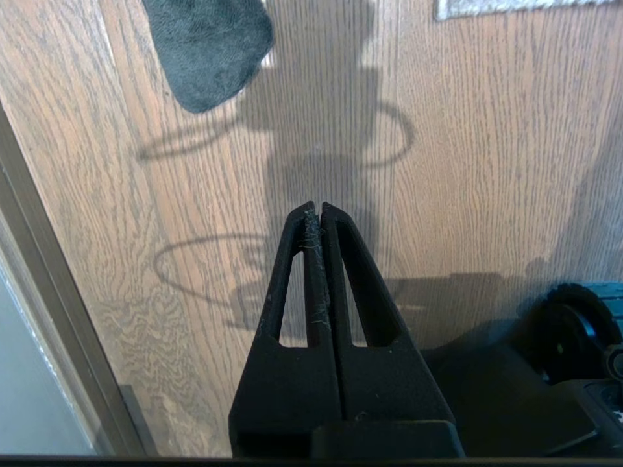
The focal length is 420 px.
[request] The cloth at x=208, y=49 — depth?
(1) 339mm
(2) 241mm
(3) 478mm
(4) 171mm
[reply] (1) 339mm
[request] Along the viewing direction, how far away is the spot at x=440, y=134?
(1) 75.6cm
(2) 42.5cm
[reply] (2) 42.5cm
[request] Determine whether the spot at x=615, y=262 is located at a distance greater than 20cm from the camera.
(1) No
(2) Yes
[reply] (2) Yes
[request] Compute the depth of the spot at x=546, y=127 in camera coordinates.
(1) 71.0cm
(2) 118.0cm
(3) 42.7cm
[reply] (3) 42.7cm
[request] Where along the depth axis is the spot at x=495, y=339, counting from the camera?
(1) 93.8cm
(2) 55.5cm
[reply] (2) 55.5cm
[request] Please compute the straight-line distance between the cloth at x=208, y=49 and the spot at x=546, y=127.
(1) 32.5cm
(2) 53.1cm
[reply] (1) 32.5cm
